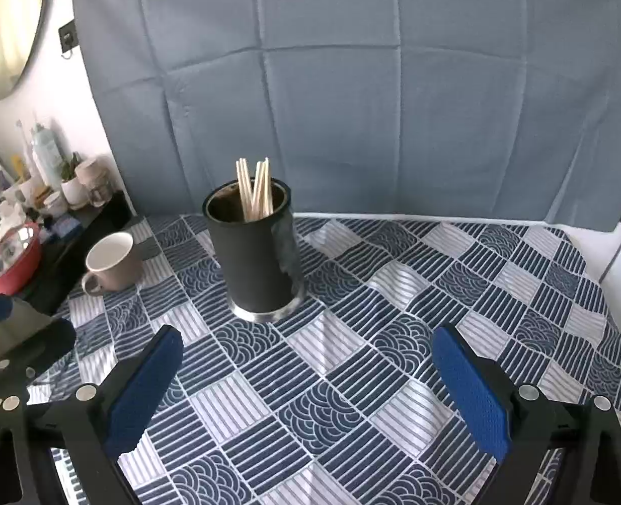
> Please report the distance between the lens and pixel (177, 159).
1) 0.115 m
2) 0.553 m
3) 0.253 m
2
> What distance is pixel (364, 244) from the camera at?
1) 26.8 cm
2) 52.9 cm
2
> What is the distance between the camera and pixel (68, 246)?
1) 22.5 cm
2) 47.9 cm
2
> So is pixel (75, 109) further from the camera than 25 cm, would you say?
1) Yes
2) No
1
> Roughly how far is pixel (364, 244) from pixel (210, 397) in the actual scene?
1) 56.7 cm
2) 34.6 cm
2
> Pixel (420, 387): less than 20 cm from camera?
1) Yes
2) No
2
